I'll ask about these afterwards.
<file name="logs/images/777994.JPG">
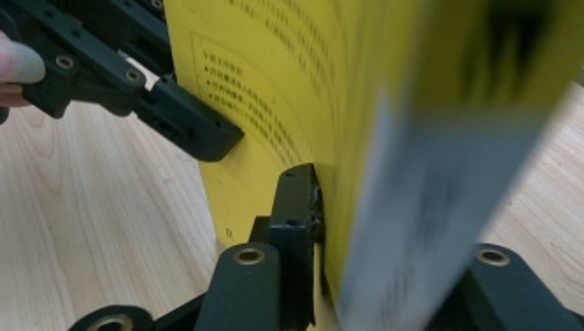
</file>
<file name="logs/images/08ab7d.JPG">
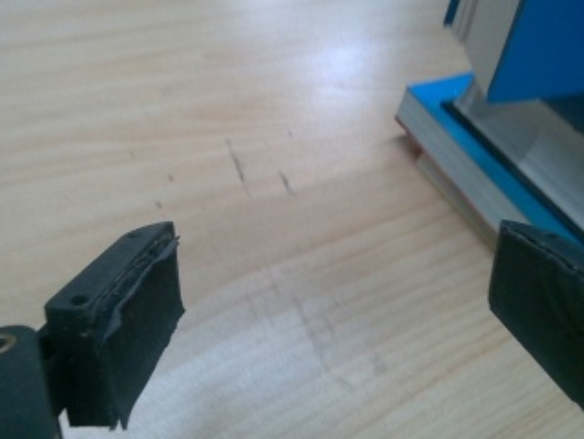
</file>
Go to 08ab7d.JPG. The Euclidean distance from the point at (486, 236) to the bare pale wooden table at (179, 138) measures 0.172 meters.
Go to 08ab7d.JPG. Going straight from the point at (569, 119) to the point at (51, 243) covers 0.229 meters.
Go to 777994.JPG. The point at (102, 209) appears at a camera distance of 0.276 meters.
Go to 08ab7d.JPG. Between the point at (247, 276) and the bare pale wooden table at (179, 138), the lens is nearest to the point at (247, 276).
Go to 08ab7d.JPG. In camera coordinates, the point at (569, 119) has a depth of 0.160 meters.
